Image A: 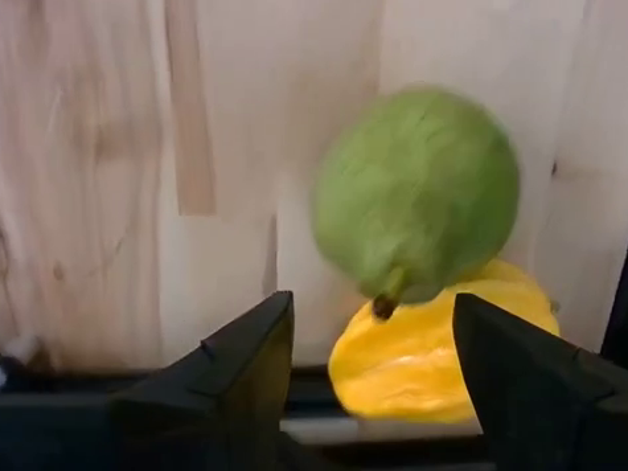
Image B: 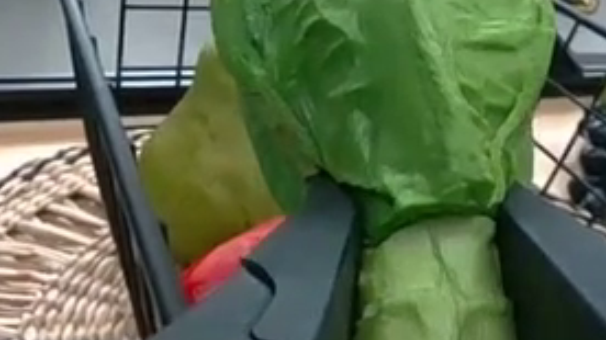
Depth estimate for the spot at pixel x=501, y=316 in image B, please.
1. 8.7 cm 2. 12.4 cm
1
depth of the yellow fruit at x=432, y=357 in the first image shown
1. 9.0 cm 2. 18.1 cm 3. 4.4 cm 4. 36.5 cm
2
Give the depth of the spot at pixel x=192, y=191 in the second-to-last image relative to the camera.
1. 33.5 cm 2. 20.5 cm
2
